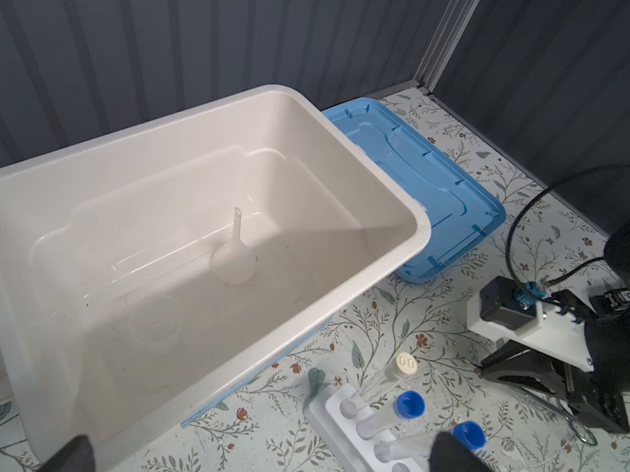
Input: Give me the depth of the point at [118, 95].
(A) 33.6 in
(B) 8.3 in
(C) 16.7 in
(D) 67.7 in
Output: C
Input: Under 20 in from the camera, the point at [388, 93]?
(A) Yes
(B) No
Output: B
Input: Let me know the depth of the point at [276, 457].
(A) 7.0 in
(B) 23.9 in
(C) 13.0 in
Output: C
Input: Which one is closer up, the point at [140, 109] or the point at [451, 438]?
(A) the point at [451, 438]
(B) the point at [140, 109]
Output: A
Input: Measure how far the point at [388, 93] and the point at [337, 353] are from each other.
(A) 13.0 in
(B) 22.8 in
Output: B
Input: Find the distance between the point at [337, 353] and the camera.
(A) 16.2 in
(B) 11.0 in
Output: A
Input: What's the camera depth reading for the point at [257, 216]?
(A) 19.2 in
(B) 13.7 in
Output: A
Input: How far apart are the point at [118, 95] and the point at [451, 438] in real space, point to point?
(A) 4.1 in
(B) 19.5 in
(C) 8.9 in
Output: B
